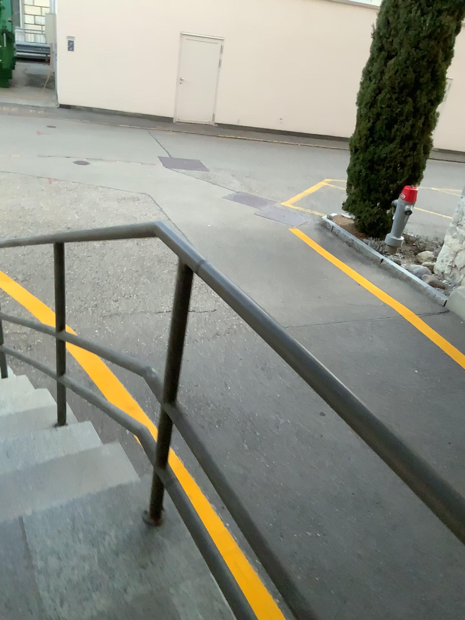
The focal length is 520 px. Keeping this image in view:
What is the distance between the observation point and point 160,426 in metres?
1.44

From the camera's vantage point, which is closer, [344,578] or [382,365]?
[344,578]

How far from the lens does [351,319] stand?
4.84 meters

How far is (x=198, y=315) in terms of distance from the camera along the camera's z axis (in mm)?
4555

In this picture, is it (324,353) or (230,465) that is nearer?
(230,465)

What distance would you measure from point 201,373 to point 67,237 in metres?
2.24

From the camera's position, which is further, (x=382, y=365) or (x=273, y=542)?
(x=382, y=365)

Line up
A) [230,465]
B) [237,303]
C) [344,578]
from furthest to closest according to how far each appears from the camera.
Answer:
[230,465], [344,578], [237,303]

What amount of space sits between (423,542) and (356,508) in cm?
38

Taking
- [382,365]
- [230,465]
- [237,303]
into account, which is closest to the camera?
[237,303]

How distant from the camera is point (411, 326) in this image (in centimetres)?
493

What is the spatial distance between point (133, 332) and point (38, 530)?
8.77ft

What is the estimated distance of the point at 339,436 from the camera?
3.44m

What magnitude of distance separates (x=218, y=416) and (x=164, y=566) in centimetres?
195

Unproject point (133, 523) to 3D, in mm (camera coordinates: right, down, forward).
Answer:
(-306, 683, 1604)

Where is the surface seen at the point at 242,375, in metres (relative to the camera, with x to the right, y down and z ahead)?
(0.08, 0.54, 3.86)

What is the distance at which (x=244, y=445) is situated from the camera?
3.24 metres

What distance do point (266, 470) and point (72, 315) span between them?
2234mm

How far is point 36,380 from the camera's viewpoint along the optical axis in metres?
3.41

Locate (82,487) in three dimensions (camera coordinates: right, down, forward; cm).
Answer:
(-53, 65, 184)

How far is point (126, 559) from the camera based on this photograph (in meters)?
1.49

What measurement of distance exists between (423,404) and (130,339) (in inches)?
90.1

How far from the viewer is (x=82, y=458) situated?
203 centimetres
